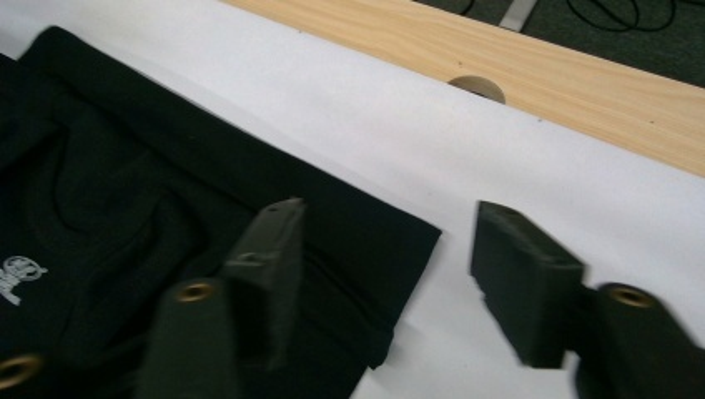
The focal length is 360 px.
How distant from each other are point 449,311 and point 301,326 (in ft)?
0.261

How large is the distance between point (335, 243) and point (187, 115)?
0.155 meters

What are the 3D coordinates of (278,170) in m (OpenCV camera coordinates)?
(-0.048, -0.019, 0.237)

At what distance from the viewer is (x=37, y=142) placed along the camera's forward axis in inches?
10.52

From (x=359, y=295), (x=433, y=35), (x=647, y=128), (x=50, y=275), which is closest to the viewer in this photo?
(x=359, y=295)

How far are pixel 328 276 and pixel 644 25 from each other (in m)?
1.482

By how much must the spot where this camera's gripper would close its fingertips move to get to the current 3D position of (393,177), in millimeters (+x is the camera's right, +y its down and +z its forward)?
(17, -21, 119)

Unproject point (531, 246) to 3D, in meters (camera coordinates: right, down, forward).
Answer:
(0.037, 0.010, 0.075)

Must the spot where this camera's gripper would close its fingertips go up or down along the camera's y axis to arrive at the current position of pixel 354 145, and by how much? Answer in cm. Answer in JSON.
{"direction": "up", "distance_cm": 4.3}

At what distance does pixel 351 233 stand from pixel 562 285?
14.4 centimetres

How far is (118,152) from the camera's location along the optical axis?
257 millimetres

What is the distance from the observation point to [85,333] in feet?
0.663

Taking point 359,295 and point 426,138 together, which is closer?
point 359,295

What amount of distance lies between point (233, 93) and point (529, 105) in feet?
0.739

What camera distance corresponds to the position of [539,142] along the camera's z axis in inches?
9.16

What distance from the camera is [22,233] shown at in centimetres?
23.6

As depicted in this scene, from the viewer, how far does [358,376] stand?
182 mm

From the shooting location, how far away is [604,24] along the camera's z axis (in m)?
1.178

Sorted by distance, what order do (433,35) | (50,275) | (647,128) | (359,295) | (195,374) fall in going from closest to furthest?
(195,374), (359,295), (50,275), (647,128), (433,35)

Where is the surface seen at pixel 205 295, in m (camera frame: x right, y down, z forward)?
(-0.026, 0.017, 0.064)

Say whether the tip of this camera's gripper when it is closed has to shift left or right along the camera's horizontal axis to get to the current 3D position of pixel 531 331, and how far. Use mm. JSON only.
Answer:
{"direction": "right", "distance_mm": 27}

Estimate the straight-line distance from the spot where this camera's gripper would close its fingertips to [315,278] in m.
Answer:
0.097

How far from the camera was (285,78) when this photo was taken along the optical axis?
0.278 metres

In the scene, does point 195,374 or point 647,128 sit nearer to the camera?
point 195,374

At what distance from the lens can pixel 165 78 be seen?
11.42 inches

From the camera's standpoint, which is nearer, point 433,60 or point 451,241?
point 451,241

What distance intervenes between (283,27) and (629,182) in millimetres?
276
